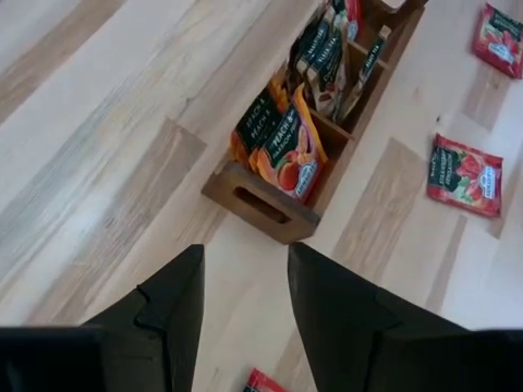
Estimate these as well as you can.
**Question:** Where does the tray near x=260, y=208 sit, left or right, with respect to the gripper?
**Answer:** Right.

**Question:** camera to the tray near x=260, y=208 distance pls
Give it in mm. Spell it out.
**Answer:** Two hundred forty-four millimetres.

